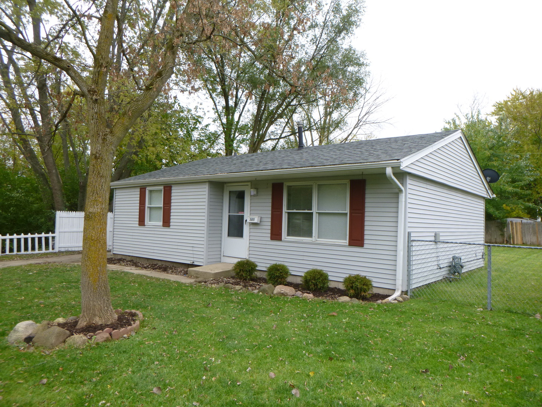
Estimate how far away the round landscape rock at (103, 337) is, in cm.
478.1
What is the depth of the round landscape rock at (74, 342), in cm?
456.6
